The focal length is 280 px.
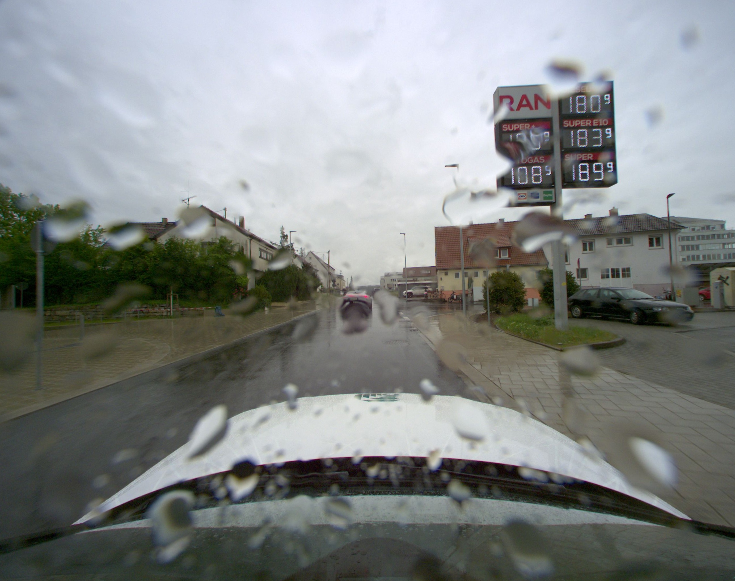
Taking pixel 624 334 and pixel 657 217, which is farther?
pixel 657 217

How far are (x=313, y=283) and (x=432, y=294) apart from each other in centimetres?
1542

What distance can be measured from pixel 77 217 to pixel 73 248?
252cm

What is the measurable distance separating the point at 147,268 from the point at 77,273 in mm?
8032

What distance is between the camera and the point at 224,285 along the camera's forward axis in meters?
21.6

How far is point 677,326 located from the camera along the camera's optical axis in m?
9.59

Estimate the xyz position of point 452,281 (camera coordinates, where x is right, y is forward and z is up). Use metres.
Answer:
(9.33, 32.25, 0.81)

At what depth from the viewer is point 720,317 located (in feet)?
36.9

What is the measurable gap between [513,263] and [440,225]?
23886 millimetres

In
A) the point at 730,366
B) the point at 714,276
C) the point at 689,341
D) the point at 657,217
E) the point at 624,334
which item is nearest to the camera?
the point at 730,366

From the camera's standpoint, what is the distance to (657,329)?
8.86 meters

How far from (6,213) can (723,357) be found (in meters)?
55.3

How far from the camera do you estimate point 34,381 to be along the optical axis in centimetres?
492

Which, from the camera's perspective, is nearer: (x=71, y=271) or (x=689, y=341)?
(x=689, y=341)

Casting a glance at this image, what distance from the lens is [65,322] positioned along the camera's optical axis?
66.6ft

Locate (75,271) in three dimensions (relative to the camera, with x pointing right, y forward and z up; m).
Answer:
(-23.84, 22.02, 1.39)

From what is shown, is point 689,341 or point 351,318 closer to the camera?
point 689,341

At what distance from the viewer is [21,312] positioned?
2023 centimetres

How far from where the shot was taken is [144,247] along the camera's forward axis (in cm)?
2209

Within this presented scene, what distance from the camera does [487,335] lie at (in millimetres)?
8330

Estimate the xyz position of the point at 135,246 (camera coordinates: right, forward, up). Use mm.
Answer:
(-18363, 21272, 3239)

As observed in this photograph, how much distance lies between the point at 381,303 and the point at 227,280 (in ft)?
112

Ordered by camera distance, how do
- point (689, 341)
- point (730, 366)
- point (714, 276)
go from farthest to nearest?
point (714, 276)
point (689, 341)
point (730, 366)
